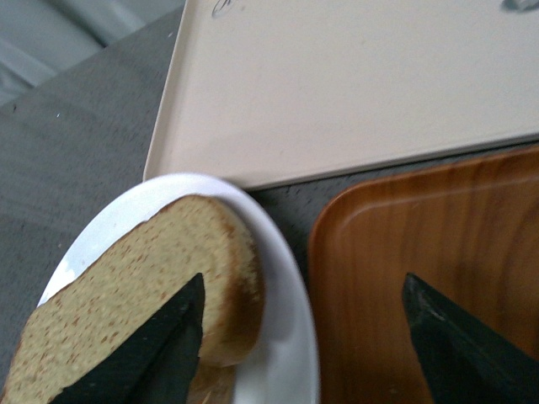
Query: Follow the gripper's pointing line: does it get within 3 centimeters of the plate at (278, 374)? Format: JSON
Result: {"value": false}
